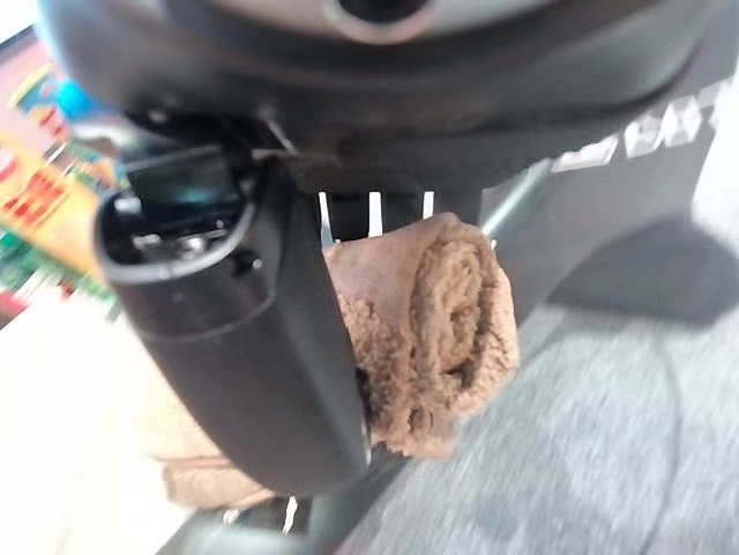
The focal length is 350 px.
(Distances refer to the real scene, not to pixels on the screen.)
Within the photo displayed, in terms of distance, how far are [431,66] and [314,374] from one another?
0.055 metres

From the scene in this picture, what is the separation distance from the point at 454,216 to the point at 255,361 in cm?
6.1

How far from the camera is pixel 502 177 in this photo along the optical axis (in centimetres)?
7.1

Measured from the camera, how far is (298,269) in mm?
62

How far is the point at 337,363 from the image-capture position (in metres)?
0.075

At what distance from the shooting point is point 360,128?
52 mm

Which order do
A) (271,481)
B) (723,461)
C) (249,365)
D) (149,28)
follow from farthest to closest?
(723,461) → (271,481) → (249,365) → (149,28)

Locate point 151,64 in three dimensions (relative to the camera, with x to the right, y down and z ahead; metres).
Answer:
(-0.026, -0.027, 0.043)

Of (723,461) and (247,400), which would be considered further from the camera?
(723,461)

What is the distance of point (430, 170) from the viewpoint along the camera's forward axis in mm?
66

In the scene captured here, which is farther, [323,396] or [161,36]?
[323,396]

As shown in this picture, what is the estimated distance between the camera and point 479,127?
0.173 feet

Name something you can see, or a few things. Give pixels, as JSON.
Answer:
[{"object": "cloth", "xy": [445, 330]}]

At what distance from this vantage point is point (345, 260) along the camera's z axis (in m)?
0.100

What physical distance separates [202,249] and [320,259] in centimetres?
2.4

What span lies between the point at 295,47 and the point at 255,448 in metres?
0.073

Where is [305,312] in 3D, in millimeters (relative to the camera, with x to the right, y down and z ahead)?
(-11, 5, 64)

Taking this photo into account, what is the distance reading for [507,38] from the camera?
41 millimetres
